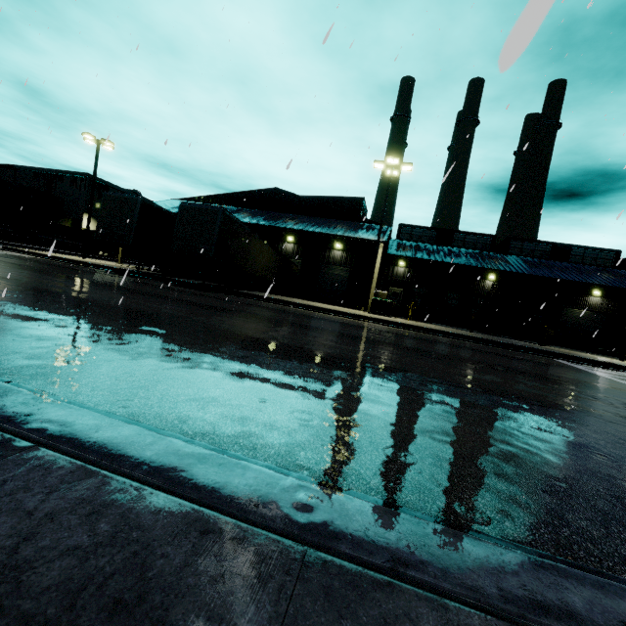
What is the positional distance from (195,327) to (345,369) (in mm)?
3200

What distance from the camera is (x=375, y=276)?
78.9 feet

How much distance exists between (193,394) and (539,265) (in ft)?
116

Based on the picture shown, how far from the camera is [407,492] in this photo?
6.49 ft

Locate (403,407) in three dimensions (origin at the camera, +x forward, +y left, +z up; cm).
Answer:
(362, -105, -109)

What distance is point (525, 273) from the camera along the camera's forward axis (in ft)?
88.3

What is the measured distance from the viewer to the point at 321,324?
11086mm

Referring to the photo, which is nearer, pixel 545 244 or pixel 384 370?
pixel 384 370

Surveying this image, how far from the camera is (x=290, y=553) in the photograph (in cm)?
106

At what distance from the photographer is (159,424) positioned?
2.27 metres

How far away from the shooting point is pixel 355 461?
88.4 inches

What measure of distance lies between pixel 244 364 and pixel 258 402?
4.26 ft

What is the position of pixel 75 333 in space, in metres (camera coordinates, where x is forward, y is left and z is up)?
(4.27, 3.23, -0.27)

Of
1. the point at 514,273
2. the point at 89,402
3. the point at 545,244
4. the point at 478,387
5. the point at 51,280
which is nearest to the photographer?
the point at 89,402

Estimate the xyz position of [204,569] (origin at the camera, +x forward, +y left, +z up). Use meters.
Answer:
(0.94, 0.33, -0.77)

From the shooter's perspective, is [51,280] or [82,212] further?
[82,212]

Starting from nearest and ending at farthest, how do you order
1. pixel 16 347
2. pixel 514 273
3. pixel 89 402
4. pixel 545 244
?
pixel 89 402, pixel 16 347, pixel 514 273, pixel 545 244

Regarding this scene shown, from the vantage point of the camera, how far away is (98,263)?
2219cm

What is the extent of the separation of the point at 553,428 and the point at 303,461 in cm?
348

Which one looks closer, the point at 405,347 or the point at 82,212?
the point at 405,347

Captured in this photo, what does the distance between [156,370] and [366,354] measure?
14.2 feet

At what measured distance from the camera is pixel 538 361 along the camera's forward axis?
464 inches

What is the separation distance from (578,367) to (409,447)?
13741 millimetres
